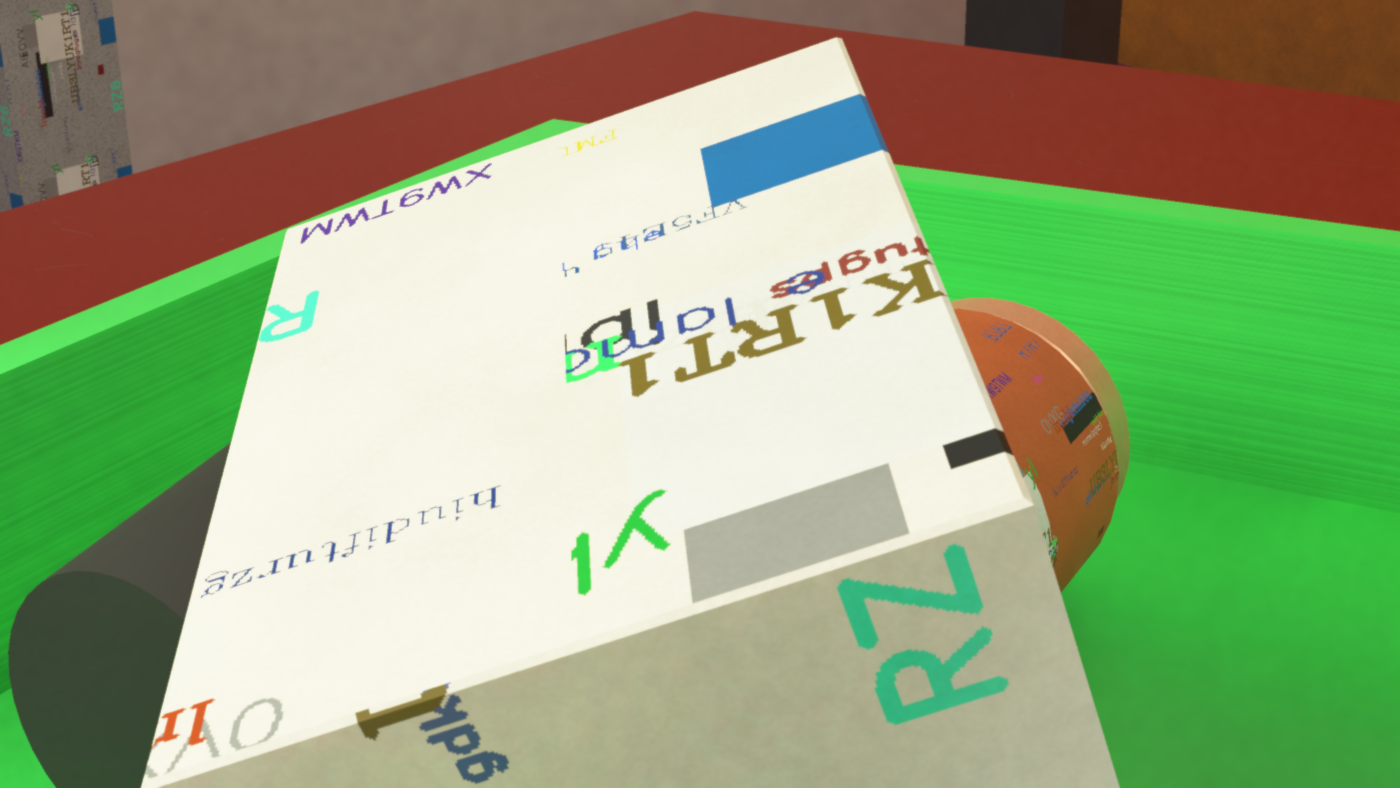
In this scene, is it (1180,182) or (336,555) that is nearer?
(336,555)

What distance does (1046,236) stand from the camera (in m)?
0.54

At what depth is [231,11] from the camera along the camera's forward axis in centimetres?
347.3

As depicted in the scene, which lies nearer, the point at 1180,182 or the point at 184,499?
the point at 184,499

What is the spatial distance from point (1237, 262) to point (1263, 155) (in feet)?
1.19

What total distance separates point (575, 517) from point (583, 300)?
55 mm

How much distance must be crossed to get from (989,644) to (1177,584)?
11.16 inches

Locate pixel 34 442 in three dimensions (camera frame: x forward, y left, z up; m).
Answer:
(0.432, 0.147, -0.011)

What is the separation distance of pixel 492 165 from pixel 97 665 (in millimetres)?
112

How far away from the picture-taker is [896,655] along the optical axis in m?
0.21

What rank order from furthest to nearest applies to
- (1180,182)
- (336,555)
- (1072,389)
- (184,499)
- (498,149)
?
(1180,182) > (498,149) > (1072,389) > (184,499) > (336,555)

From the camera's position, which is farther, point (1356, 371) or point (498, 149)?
point (498, 149)

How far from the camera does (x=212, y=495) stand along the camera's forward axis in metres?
0.36

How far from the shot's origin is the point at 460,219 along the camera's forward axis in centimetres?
31.5

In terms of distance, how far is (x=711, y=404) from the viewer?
0.24 meters

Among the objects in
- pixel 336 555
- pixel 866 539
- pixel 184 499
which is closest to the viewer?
pixel 866 539

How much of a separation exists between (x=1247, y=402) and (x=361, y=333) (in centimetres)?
30.7

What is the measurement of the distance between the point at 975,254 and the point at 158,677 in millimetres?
287

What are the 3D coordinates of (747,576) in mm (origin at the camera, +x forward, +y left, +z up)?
(207, -5, -19)

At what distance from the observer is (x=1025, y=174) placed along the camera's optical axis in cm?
83.0

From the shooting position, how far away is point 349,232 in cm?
32.6

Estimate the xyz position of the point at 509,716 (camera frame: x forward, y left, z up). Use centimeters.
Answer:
(21.1, 2.0, -3.5)

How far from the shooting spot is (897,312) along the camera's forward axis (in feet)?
0.80
